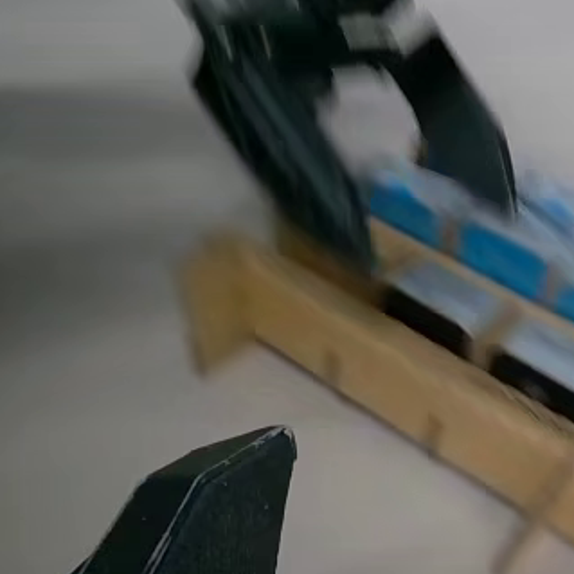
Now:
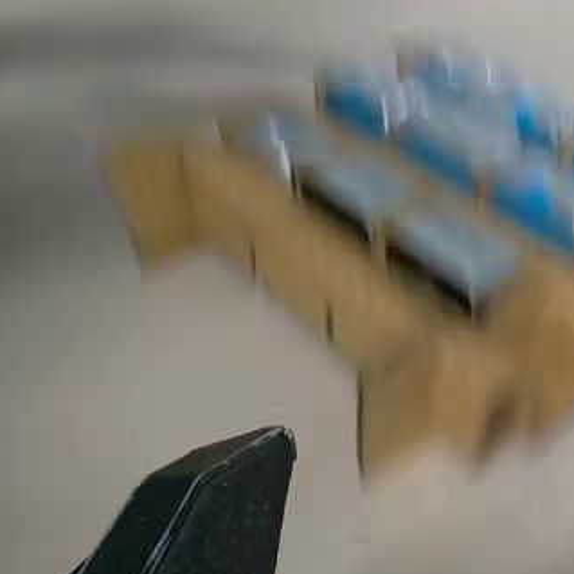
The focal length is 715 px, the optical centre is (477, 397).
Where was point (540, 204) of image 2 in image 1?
out of view
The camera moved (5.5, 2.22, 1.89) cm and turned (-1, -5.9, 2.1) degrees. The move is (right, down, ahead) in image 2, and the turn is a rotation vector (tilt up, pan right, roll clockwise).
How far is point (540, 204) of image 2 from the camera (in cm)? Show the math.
Match in image 1: out of view, so can't triangulate
Estimated depth ≈ 23.9 cm
